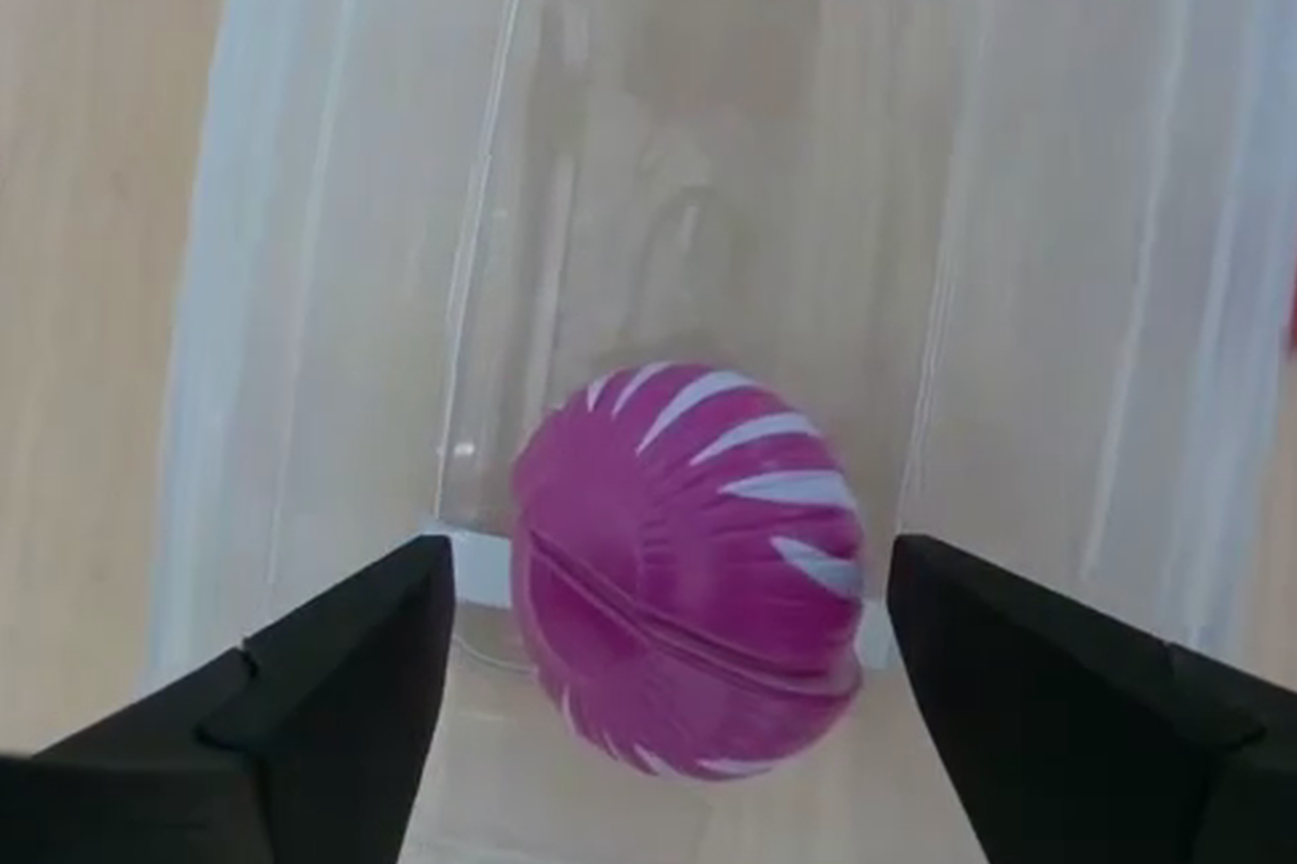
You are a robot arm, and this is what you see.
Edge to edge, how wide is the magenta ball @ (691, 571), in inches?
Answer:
1.8
